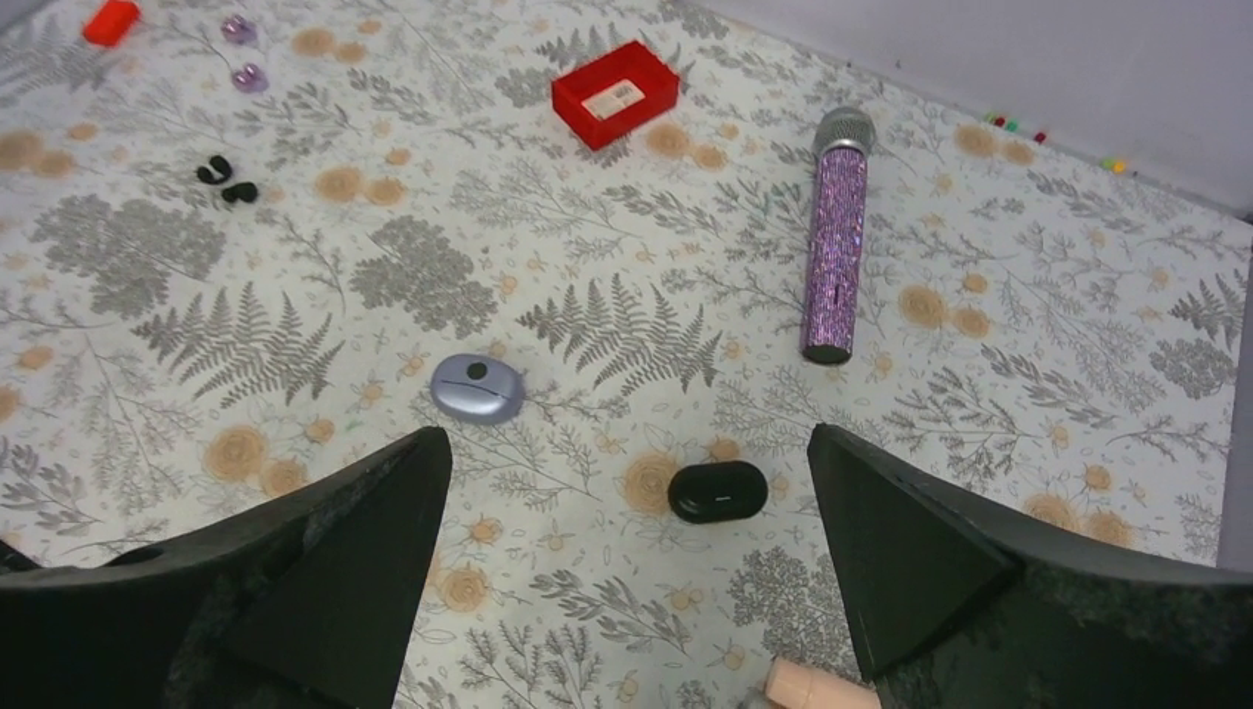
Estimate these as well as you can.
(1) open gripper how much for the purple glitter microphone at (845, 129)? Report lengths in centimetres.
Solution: about 3.8 cm
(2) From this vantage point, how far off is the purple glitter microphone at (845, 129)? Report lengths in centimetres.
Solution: about 53.5 cm
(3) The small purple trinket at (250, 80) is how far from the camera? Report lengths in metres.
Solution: about 0.579 m
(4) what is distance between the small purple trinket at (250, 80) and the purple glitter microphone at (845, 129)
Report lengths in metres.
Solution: about 0.535 m
